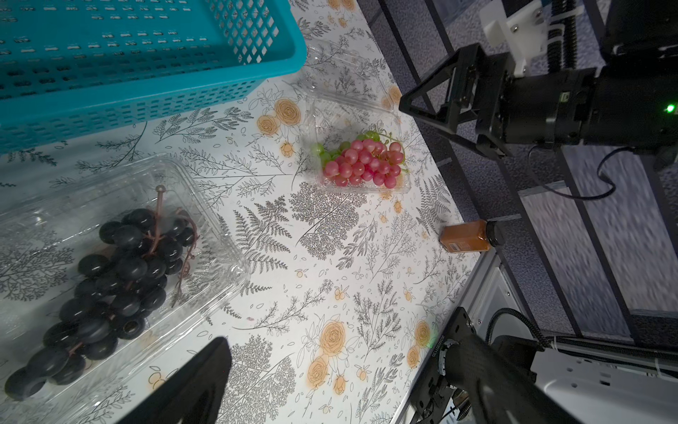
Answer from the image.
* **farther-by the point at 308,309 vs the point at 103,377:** 4.3 inches
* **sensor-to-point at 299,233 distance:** 12.8 inches
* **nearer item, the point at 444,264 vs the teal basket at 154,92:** The teal basket at 154,92
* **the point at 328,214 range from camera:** 14.0 inches
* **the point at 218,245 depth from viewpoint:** 10.5 inches
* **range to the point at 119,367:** 8.1 inches
